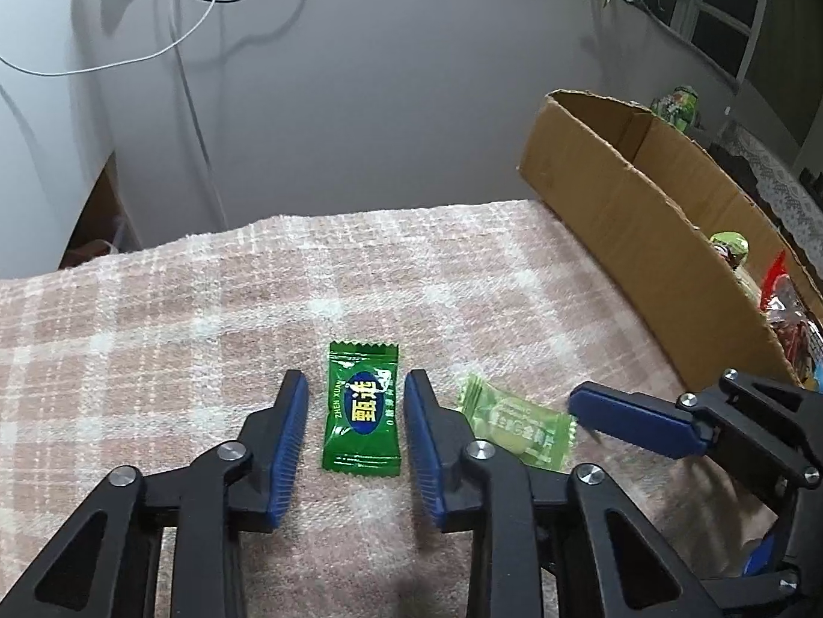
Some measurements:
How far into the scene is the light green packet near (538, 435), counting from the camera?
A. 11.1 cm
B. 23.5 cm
A.
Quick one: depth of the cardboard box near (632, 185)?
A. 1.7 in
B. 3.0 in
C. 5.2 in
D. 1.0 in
C.
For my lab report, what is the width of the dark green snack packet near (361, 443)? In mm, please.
22 mm
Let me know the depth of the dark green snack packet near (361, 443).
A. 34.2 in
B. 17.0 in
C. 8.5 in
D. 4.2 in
D.
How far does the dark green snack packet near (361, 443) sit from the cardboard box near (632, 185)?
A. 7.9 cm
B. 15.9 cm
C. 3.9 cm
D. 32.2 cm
B.
